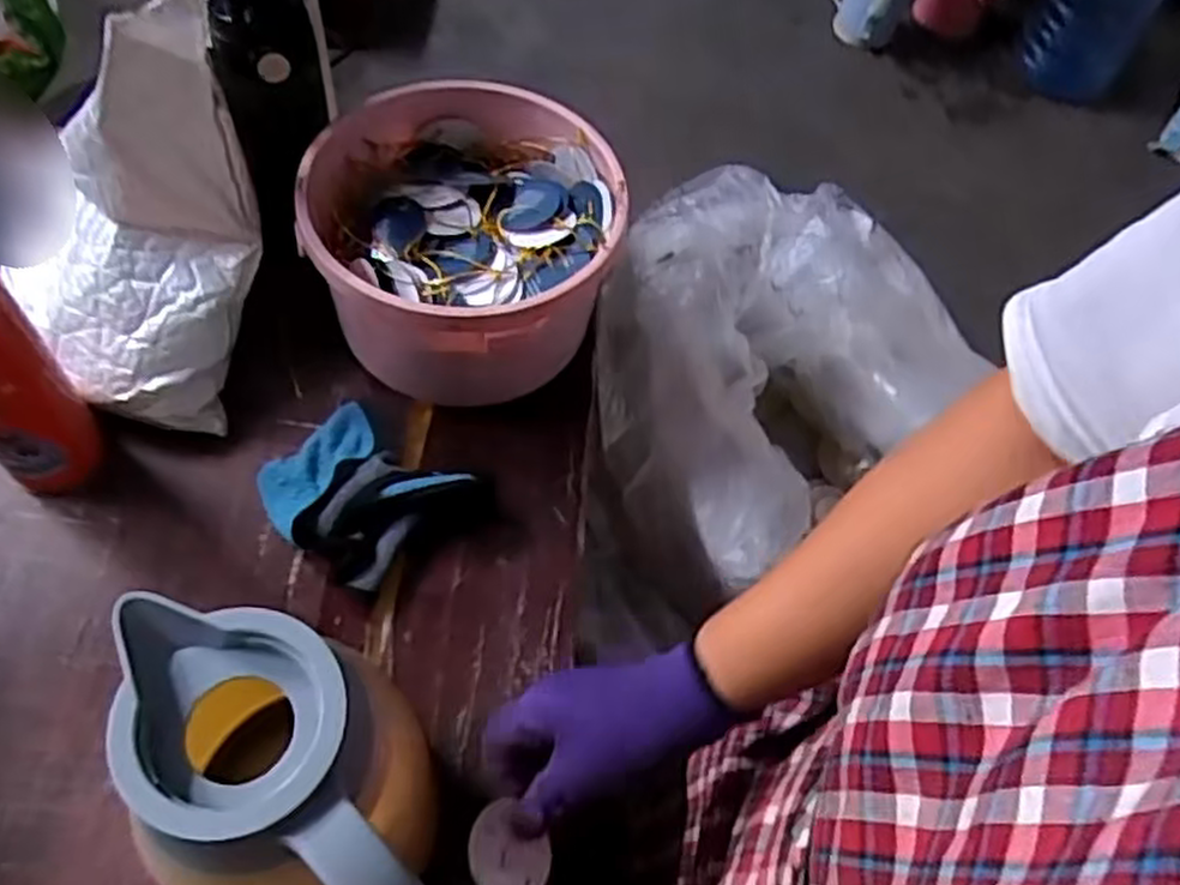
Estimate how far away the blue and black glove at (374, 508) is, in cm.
62.4
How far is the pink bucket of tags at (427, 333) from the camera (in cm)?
67.7
